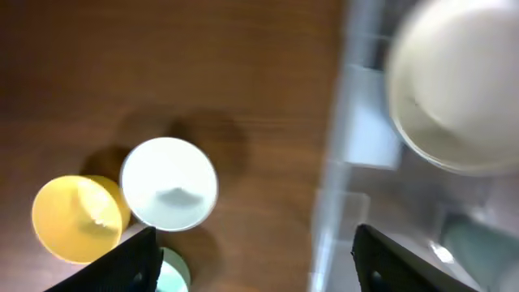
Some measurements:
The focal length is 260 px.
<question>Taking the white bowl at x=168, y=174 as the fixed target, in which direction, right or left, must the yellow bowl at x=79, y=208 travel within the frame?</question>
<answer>Right.</answer>
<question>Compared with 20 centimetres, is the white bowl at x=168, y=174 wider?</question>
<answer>Nope.</answer>
